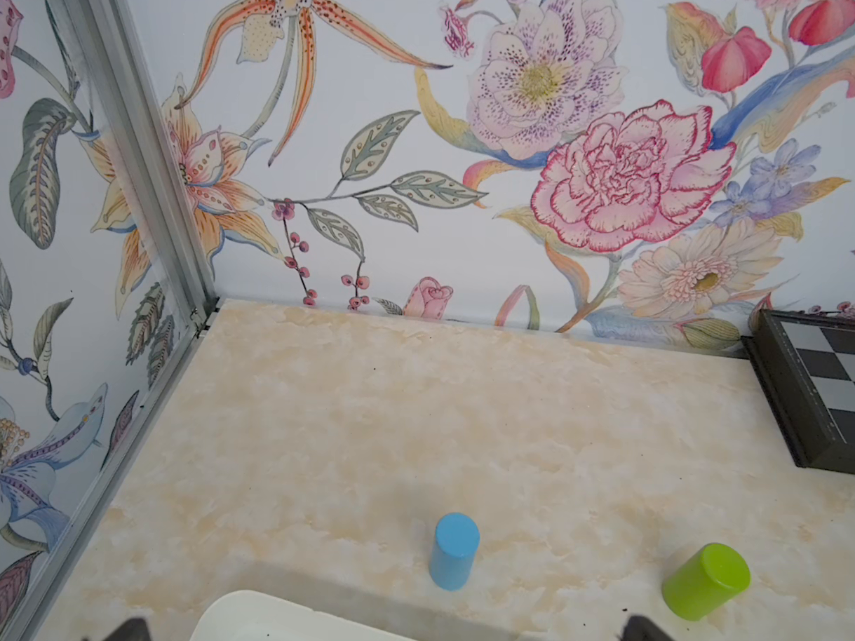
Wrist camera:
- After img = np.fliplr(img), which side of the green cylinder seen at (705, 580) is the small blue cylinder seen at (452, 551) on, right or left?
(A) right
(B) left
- (A)
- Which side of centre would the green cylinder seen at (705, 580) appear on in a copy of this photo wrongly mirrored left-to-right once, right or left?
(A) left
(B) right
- (A)
